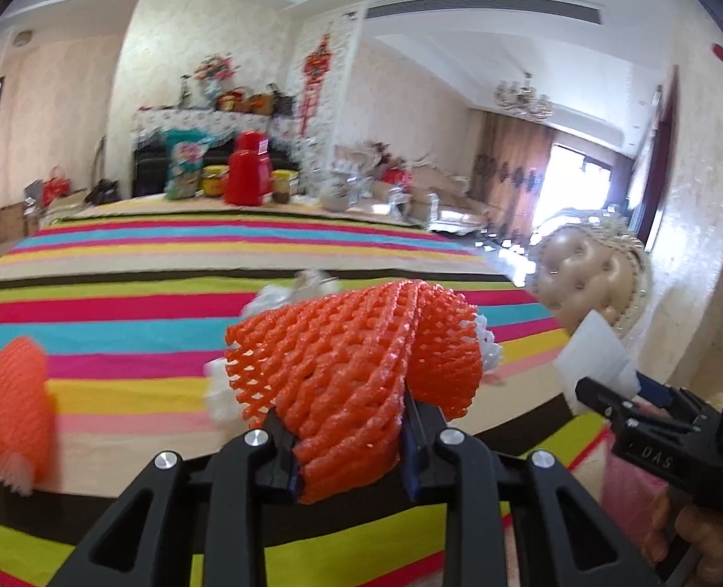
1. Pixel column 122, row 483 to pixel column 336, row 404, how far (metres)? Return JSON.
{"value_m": 0.20}
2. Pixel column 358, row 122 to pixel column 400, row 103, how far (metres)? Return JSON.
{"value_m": 0.86}
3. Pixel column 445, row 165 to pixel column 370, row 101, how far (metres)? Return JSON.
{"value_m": 2.18}
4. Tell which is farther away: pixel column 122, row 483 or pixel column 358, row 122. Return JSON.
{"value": "pixel column 358, row 122"}
